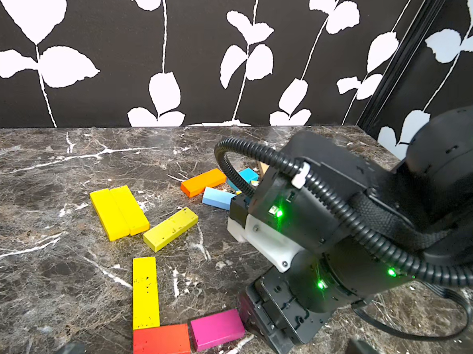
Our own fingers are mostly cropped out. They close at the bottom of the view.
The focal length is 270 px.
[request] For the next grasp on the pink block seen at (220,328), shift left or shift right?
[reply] right
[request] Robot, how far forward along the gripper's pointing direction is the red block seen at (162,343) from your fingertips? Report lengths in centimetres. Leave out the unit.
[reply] 13.0
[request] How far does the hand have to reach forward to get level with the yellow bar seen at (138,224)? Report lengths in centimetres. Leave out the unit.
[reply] 28.1
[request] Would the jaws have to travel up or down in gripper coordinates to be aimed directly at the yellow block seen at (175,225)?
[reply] down
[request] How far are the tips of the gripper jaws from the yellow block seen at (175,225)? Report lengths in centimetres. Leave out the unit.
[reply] 32.0
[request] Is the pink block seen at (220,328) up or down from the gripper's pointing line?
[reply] down
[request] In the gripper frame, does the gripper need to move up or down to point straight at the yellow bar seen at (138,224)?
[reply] down
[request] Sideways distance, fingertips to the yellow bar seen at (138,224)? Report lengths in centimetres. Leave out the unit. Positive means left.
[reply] 10.7
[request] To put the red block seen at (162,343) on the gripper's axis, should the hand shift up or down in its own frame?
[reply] down
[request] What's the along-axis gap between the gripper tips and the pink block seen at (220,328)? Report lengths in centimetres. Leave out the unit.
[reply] 15.3
